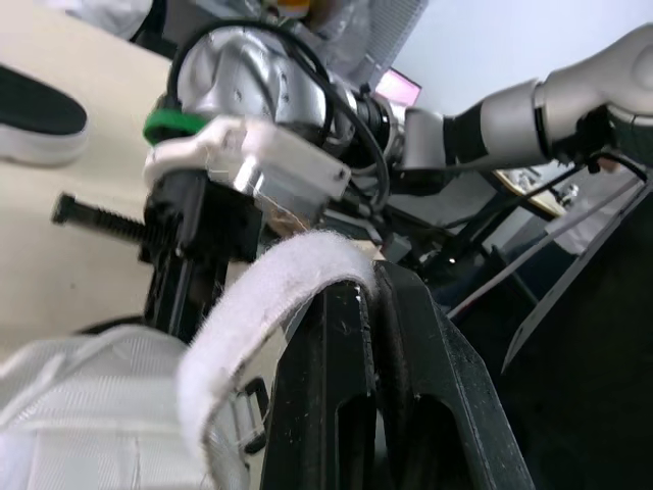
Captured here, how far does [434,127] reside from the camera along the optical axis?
33.9 cm

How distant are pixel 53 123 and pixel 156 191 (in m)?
0.16

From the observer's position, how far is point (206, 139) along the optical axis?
17.1 centimetres

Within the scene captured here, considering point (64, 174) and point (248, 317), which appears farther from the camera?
point (64, 174)

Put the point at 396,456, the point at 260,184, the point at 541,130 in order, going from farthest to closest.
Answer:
the point at 541,130 > the point at 260,184 > the point at 396,456

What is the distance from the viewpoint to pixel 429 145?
0.34m

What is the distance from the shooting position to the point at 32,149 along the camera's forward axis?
10.83 inches

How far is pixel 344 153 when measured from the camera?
305 millimetres

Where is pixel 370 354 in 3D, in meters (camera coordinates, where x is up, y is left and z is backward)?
(-0.017, -0.007, -0.063)

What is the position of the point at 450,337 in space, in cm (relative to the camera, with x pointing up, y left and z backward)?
(-1.6, -2.1, -6.8)

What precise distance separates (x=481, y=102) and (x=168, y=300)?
0.28 meters

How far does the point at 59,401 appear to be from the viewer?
117 mm

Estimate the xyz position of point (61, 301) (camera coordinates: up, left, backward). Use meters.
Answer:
(-0.031, 0.146, -0.219)

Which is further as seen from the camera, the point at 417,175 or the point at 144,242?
the point at 417,175

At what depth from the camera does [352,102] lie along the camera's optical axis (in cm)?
28.6

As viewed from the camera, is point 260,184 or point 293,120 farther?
point 293,120

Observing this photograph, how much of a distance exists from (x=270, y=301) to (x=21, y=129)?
292 mm

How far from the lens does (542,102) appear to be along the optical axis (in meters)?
0.29

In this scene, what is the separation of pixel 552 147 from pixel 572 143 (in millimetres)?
14

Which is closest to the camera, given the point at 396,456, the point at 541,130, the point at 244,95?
the point at 396,456

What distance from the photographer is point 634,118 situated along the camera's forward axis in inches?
9.45

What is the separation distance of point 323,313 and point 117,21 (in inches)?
43.26
